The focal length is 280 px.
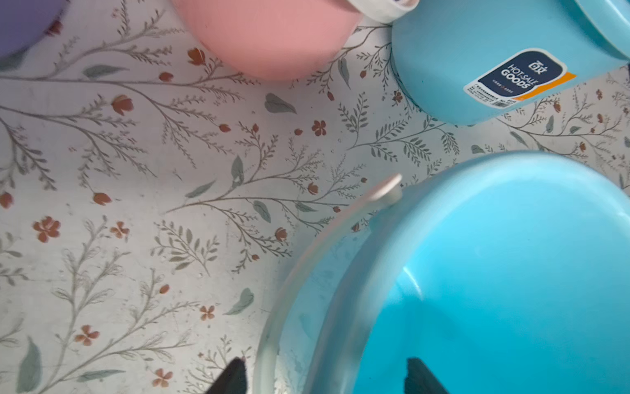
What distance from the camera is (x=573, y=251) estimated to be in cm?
13.7

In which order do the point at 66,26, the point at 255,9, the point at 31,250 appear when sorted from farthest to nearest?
1. the point at 66,26
2. the point at 31,250
3. the point at 255,9

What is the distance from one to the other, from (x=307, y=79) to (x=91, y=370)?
297mm

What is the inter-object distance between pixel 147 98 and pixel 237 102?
73mm

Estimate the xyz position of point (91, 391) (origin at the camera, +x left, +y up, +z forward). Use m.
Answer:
(0.164, -0.134, 0.200)

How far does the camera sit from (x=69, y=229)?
213mm

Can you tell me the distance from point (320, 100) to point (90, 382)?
11.62 inches

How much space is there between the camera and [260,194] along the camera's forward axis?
260 mm

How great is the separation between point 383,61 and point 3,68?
1.091 ft

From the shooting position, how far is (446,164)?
0.33 meters

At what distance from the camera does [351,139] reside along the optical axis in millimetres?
298

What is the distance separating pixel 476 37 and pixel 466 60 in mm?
19

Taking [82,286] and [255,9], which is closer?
[255,9]

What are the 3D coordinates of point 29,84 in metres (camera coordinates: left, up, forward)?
(0.215, 0.079, 0.221)

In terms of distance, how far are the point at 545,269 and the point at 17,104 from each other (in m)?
0.37

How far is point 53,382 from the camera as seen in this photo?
0.19 m

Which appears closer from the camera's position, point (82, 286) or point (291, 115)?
point (82, 286)

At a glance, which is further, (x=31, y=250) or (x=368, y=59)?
(x=368, y=59)

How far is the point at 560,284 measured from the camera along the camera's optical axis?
14.8 centimetres

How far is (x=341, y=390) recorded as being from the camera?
0.07m

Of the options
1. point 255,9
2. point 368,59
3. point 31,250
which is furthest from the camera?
point 368,59

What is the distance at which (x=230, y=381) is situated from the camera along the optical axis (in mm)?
78

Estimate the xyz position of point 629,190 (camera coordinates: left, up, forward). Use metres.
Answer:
(-0.531, 0.010, 0.448)
